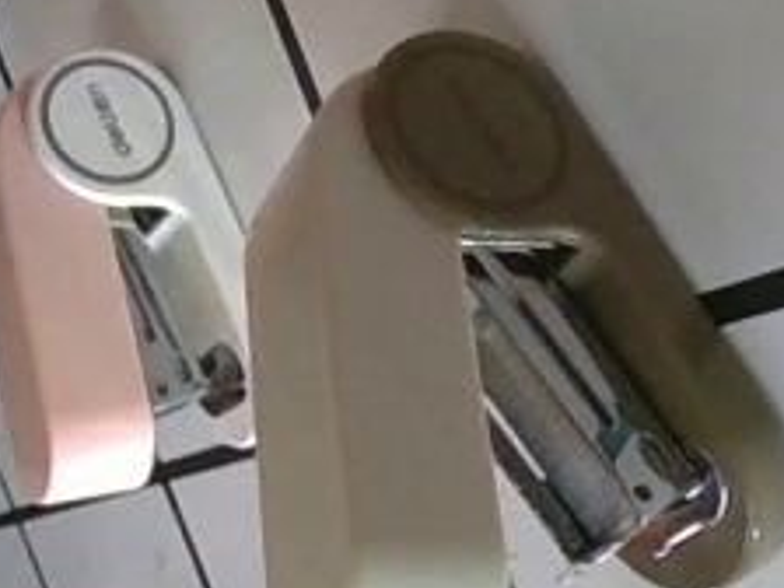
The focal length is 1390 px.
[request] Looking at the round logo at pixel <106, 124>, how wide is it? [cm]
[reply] A grasp on the round logo at pixel <106, 124> requires a jaw opening of about 2.0 cm.
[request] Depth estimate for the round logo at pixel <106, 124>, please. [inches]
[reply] The round logo at pixel <106, 124> has a depth from the camera of 8.3 in.
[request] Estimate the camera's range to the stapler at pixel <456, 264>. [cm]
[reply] The stapler at pixel <456, 264> has a depth from the camera of 13.6 cm.
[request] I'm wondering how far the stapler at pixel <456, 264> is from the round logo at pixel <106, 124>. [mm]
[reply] Straight-line distance, the round logo at pixel <106, 124> to the stapler at pixel <456, 264>: 95 mm.
